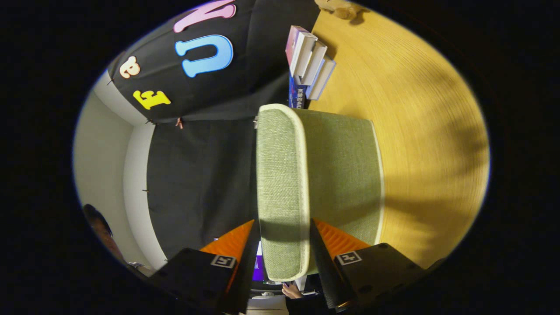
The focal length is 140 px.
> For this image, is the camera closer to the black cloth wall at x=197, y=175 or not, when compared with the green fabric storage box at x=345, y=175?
Nope.
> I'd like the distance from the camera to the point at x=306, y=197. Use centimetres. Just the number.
12.4
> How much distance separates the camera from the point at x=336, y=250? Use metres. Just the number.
0.077
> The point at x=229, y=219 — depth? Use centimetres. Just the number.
91.8
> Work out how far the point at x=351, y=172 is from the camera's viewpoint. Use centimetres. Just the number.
16.1
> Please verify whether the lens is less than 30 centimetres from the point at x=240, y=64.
Nope.
